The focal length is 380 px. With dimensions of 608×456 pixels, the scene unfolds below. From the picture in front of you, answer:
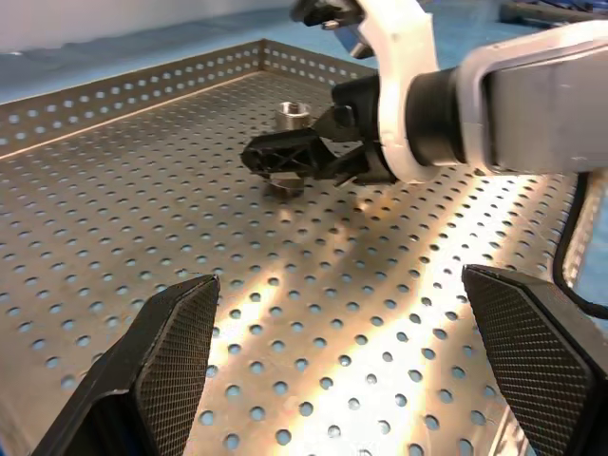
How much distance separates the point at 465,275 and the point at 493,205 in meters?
0.20

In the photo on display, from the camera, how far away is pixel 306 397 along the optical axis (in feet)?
0.53

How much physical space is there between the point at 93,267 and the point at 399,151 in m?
0.18

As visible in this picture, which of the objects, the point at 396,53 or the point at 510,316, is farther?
the point at 396,53

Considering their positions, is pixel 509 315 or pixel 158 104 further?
pixel 158 104

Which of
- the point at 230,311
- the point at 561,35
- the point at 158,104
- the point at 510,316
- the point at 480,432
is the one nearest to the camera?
the point at 510,316

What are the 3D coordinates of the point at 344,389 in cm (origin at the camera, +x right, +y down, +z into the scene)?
(1.8, 7.1, 16.6)

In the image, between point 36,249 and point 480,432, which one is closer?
point 480,432

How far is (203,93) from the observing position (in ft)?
1.23

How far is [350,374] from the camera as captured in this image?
0.17m

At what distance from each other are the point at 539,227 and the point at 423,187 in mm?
84

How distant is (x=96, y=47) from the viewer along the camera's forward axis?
492mm

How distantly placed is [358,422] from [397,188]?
0.17m

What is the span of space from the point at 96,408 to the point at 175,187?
22.3 cm

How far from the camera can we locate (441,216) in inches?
10.21

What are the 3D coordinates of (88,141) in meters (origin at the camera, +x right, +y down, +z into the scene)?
(-0.173, -0.072, 0.300)

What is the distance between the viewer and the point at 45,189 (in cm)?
25.5

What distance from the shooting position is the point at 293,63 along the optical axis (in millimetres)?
435

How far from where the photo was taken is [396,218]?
25.4 cm

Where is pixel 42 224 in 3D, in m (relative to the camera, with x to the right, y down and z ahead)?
(-0.161, -0.003, 0.228)

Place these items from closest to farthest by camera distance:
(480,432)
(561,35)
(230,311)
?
(561,35), (480,432), (230,311)

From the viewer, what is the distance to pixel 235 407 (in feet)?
0.51

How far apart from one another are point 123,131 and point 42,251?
0.455ft
